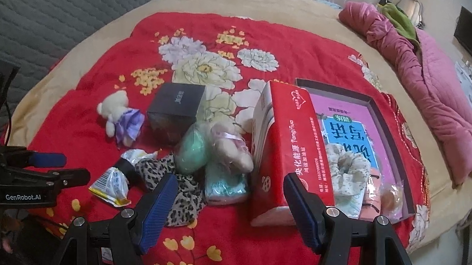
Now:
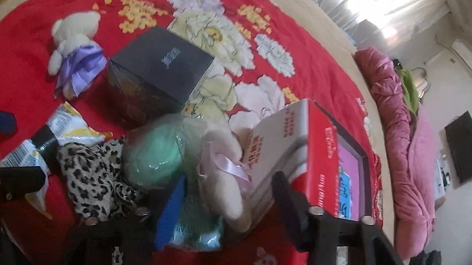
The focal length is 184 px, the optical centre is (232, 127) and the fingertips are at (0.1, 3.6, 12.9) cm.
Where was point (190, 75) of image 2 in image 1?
[193, 101]
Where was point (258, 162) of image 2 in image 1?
[255, 134]
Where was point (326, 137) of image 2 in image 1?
[293, 97]
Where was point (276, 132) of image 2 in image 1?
[259, 110]
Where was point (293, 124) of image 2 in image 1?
[264, 100]
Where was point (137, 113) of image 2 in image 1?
[175, 136]
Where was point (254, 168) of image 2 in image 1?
[255, 138]
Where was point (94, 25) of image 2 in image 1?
[125, 98]
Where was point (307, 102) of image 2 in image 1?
[270, 84]
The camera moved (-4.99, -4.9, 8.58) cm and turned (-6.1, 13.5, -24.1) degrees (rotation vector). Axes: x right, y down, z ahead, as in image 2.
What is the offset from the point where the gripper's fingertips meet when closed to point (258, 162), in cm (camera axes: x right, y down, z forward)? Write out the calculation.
Match in image 1: (255, 134)
Lens distortion: small
With the camera's turn undone = (255, 134) rotated by (6.1, -13.5, 24.1) degrees = (212, 115)
Shift in y = 115 - 162 = -47 px
Pixels from centre = 115 - 127 = -12 px
Depth = (focal length · move down - pixels from centre · move ahead) / shift = (184 · (-4.9) - (-12) · 8.58) / (-47) = (-901.6 - (-102.96)) / (-47) = -798.64 / (-47) = 17.0 cm
Right of the camera = (x - centre x) · depth / focal length = (258 - 232) · 17.0 / 184 = 2.4 cm
Down from the camera = (y - centre y) · depth / focal length = (162 - 127) · 17.0 / 184 = 3.2 cm
From the fingertips = (right, down, depth) - fingertips = (2.4, 3.2, 17.0) - (0.1, 3.6, 12.9) = (2.3, -0.4, 4.1) cm
Between the fingers? no
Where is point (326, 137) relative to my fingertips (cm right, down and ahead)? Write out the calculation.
Match in image 1: (293, 97)
Lens distortion: too large to triangulate
Depth by eye ≈ 15.8 cm
Right of the camera ≈ 9.0 cm
Down from the camera ≈ 1.0 cm
From the fingertips = (right, down, depth) - fingertips = (9.0, 1.0, 15.8) - (0.1, 3.6, 12.9) = (8.9, -2.6, 2.9) cm
Between the fingers? no
